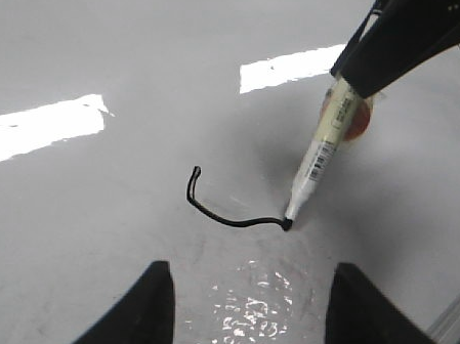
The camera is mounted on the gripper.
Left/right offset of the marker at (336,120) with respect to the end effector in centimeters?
Looks like 5.0 cm right.
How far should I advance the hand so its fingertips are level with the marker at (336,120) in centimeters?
17.0 cm from the fingertips.
